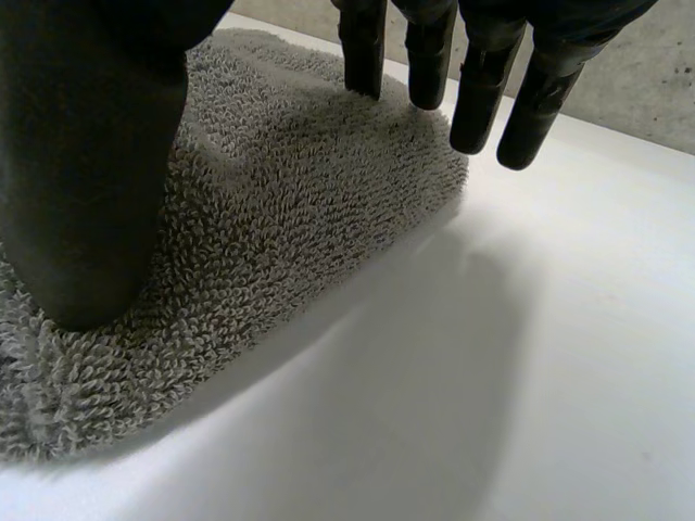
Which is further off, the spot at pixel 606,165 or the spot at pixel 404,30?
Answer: the spot at pixel 404,30
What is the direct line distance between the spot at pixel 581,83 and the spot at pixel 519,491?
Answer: about 19.9 inches
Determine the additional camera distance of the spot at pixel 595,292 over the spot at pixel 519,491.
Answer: about 3.5 inches
